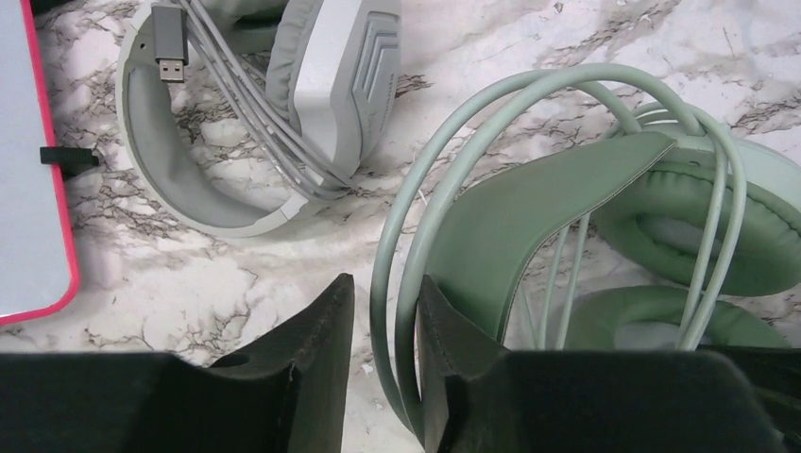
If only the right half of the picture were kept, would the USB plug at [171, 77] be cropped out?
yes

Could a small rightward step, from the camera's view, help line the gripper up with the USB plug?
no

Suppose a robot drags the mint-green headset a little to the right. Relative to the image, is that away from the centre or toward the centre?
away from the centre

